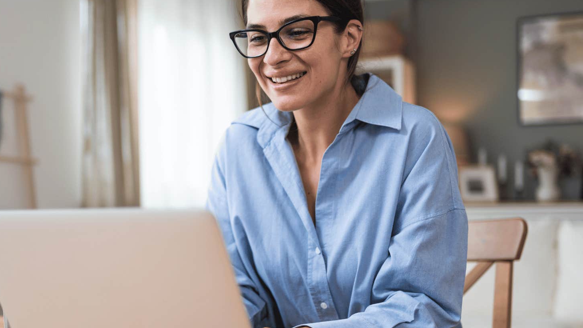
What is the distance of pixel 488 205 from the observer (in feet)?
16.0

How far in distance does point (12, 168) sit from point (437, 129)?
2786mm

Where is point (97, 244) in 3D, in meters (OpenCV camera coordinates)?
(-0.18, 0.08, 0.64)

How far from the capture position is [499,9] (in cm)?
551

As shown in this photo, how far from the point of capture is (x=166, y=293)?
0.64 metres

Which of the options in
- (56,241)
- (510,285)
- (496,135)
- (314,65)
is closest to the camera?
(56,241)

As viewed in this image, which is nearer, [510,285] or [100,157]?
[510,285]

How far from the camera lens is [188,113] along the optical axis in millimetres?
4672

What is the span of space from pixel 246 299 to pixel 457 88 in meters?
4.75

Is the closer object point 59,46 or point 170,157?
point 59,46

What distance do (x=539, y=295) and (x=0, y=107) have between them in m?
2.67

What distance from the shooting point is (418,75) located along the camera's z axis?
5.71 m

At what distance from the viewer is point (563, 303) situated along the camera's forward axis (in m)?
3.19

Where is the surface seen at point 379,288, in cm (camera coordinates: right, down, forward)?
(13, 19, 103)

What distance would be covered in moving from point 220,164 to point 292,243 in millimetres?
232

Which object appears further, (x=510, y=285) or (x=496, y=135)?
(x=496, y=135)

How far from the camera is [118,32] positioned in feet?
12.7

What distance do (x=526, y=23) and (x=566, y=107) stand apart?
72cm

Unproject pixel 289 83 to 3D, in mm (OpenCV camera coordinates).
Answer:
(-4, -133, 1138)

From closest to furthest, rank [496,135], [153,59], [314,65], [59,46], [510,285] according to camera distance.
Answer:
1. [314,65]
2. [510,285]
3. [59,46]
4. [153,59]
5. [496,135]

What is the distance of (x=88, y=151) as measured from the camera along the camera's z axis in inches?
147

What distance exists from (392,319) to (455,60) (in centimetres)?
498

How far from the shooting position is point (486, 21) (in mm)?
5547
